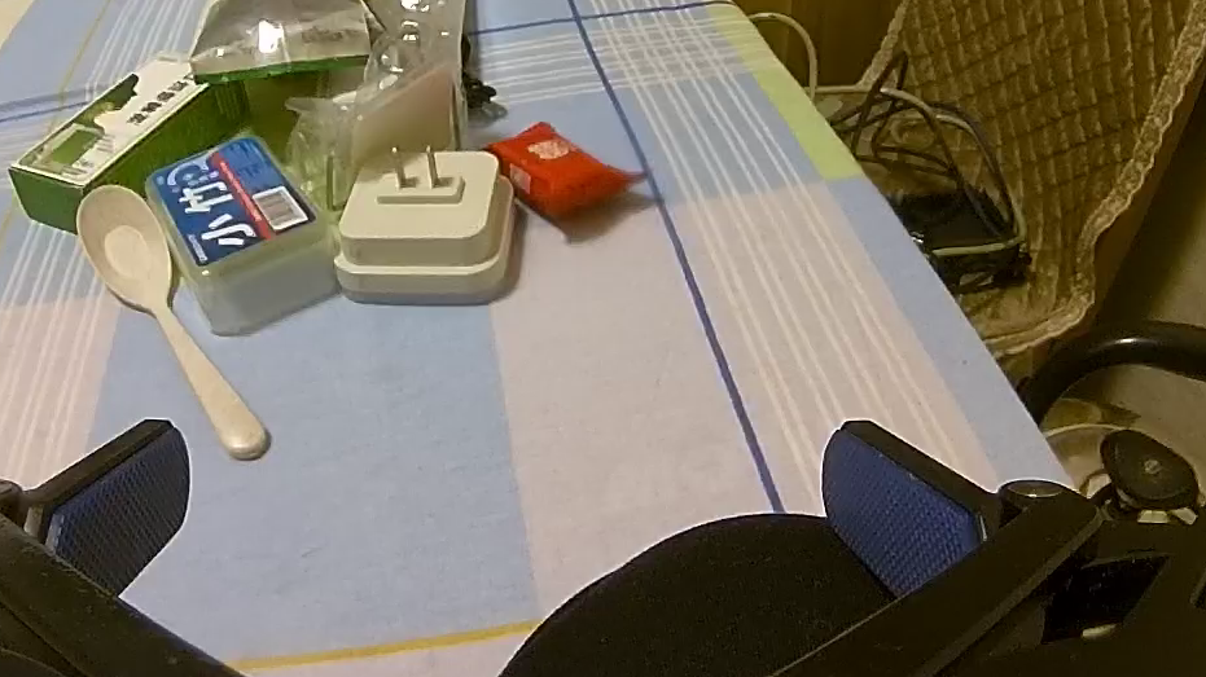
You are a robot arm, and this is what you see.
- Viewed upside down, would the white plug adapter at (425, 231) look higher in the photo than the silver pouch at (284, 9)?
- yes
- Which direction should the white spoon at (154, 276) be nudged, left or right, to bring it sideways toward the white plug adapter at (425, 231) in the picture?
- right
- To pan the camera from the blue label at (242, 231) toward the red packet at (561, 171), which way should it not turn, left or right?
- left
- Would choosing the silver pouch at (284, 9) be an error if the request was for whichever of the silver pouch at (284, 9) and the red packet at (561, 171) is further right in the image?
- yes
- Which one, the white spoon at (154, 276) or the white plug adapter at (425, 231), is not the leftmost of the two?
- the white plug adapter
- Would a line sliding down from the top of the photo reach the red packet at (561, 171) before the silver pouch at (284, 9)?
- no
